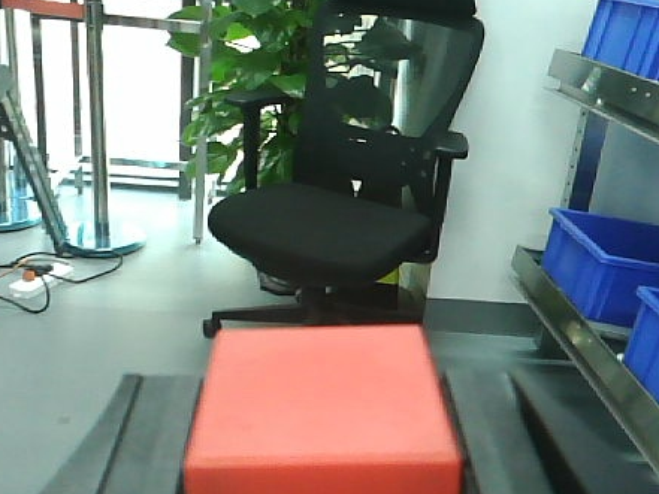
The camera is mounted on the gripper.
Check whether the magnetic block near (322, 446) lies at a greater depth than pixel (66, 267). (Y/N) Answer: N
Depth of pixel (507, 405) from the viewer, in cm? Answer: 10.2 centimetres
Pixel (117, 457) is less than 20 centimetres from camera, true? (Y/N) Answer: Y
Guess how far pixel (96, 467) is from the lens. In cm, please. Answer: 9.0 centimetres
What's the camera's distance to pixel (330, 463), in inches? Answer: 3.3 inches
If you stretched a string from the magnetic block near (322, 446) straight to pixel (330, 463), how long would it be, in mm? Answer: 2 millimetres
